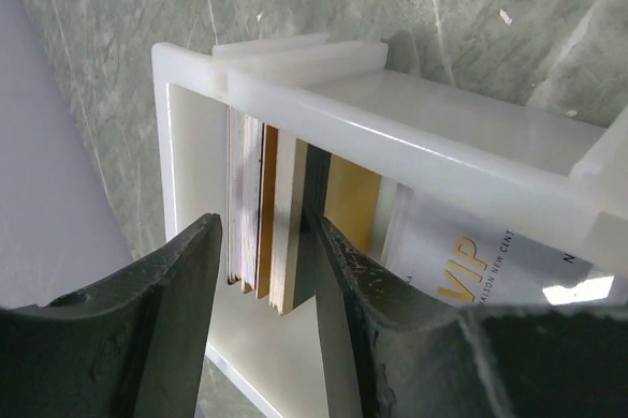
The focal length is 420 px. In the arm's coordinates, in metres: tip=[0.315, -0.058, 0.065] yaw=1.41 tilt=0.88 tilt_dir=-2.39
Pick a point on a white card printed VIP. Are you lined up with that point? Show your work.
White card printed VIP: at (467, 267)
Going straight down, the gripper lands at: (286, 225)
Offset right in the image ≈ 0.052 m
Offset up in the image ≈ -0.009 m
Image right, in the arm's axes = (cos(yaw), sin(yaw)) = (cos(1.41), sin(1.41)) = (0.160, 0.987)
Image up, in the arm's axes = (-sin(yaw), cos(yaw)) = (-0.987, 0.160)
Move = offset right × image right + offset up × image up = 0.052 × (0.160, 0.987) + (-0.009) × (-0.987, 0.160) = (0.017, 0.050) m
Target = tip + move = (0.315, -0.058) + (0.017, 0.050) = (0.332, -0.008) m
Length of the move = √(0.017² + 0.050²) = 0.053 m
Lined up (within 0.02 m)? 0.053 ≥ 0.02, so no
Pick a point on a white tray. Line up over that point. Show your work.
White tray: at (189, 169)
Going straight down, the gripper lands at: (286, 225)
Offset right in the image ≈ -0.028 m
Offset up in the image ≈ 0.020 m
Image right, in the arm's axes = (cos(yaw), sin(yaw)) = (cos(1.41), sin(1.41)) = (0.160, 0.987)
Image up, in the arm's axes = (-sin(yaw), cos(yaw)) = (-0.987, 0.160)
Move = offset right × image right + offset up × image up = -0.028 × (0.160, 0.987) + 0.020 × (-0.987, 0.160) = (-0.024, -0.024) m
Target = tip + move = (0.315, -0.058) + (-0.024, -0.024) = (0.291, -0.082) m
Length of the move = √((-0.024)² + (-0.024)²) = 0.034 m
Lined up before the move (within 0.02 m)? 0.034 ≥ 0.02, so no
